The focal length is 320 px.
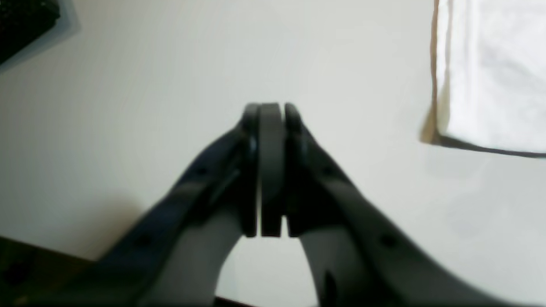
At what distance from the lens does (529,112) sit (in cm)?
19.3

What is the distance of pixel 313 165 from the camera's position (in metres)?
0.088

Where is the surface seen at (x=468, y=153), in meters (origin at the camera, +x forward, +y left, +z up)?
(0.194, -0.119, 0.000)

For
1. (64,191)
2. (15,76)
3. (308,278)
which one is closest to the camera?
(308,278)

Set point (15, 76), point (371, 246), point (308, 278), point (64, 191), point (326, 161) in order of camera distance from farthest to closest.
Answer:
point (15, 76), point (64, 191), point (308, 278), point (326, 161), point (371, 246)

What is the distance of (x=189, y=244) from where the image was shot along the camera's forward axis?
2.68 inches

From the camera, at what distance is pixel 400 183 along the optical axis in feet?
0.649

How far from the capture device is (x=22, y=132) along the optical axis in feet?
1.087

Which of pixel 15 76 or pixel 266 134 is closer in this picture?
pixel 266 134

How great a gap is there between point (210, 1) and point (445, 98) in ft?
0.872

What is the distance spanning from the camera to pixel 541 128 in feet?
0.613

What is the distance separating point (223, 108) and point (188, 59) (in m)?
0.081

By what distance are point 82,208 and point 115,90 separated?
12.6 cm

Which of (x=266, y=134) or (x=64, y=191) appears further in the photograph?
(x=64, y=191)

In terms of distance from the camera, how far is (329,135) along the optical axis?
0.744 ft

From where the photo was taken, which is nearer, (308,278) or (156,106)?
(308,278)

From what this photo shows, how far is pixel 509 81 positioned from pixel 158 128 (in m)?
0.269

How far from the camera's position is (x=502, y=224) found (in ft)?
0.566

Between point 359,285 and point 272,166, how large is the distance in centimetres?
4.3

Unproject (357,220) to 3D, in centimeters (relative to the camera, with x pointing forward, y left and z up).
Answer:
(6.9, -1.8, -1.5)

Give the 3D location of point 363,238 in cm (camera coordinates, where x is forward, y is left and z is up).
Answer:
(6.5, -1.8, -1.7)

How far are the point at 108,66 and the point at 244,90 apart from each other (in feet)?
0.587

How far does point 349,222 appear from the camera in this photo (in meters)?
0.069
